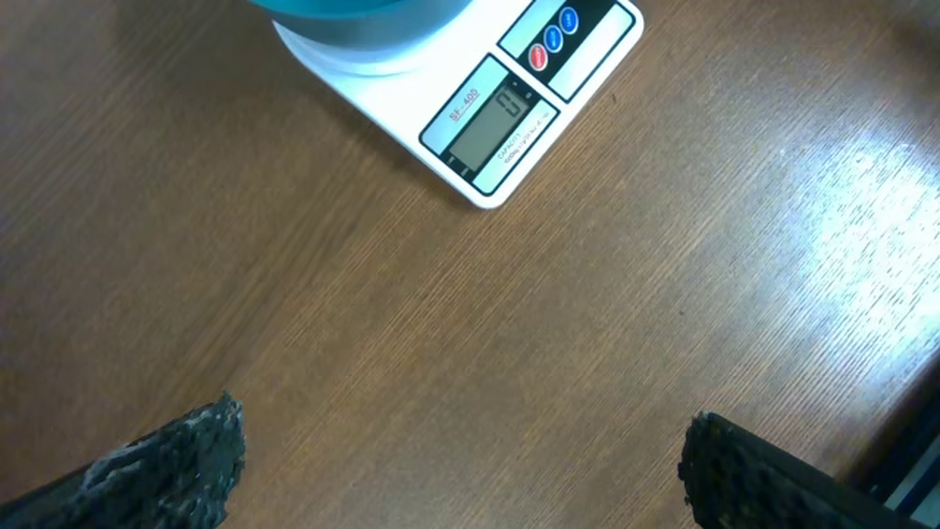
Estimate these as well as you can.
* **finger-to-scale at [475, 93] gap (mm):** 232
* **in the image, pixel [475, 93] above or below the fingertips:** above
